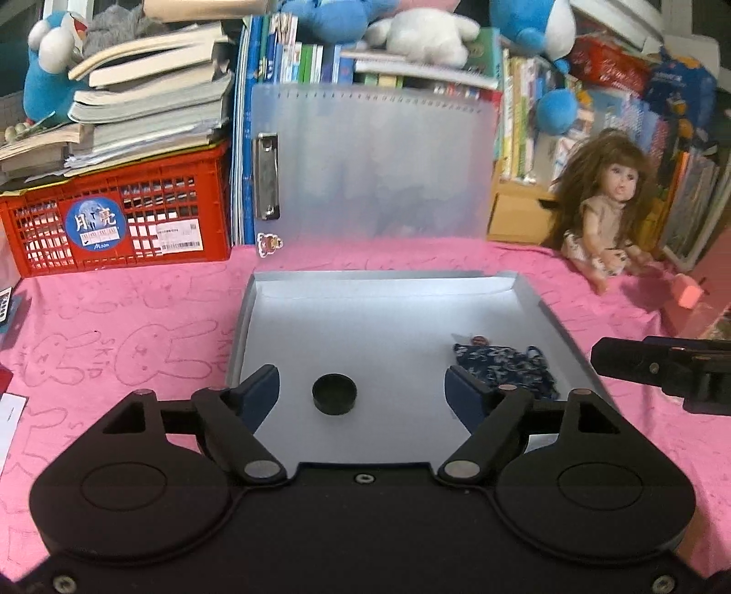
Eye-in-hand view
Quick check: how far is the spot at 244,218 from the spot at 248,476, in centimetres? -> 40.5 centimetres
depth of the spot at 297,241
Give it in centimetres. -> 41.2 centimetres
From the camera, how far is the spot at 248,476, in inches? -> 2.2 inches
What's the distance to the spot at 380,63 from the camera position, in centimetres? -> 36.2 centimetres
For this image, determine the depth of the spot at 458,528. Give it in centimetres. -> 4.4 centimetres
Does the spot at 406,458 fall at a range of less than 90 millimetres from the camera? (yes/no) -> no
